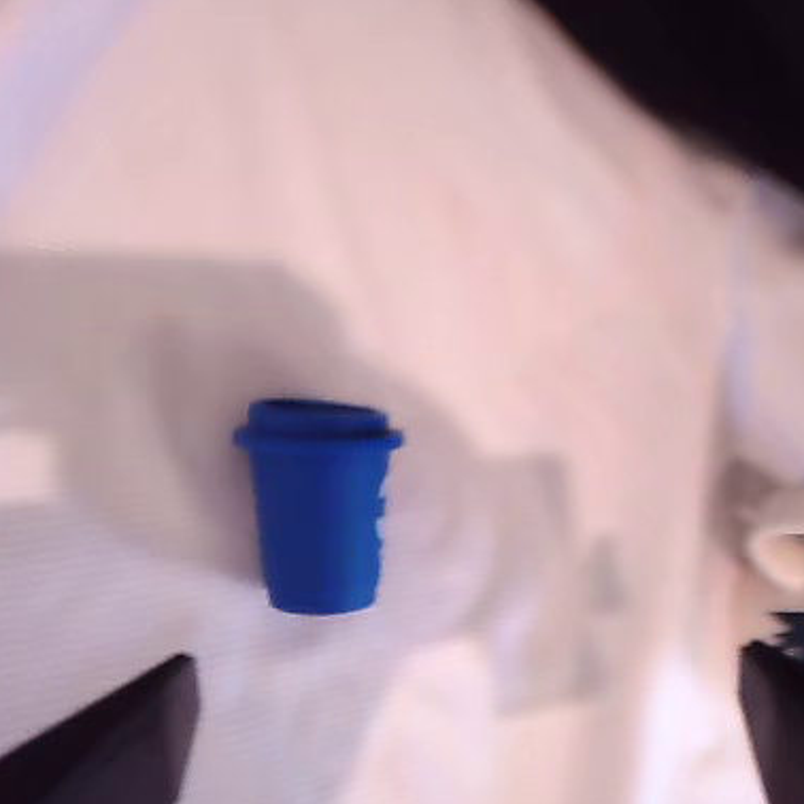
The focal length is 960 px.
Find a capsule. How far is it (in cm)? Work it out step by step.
Pixel: (320, 505)
Endpoints: (254, 497), (384, 519)
Size in the image = sqrt((384 - 254)**2 + (519 - 497)**2) = 132 px
Real size ~ 2.9 cm
Depth = focal length * real size / size in the image = 960 * 2.9 / 132 = 21.1 cm
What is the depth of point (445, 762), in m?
0.23
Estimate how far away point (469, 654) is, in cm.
24.2
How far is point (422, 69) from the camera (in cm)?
26.0
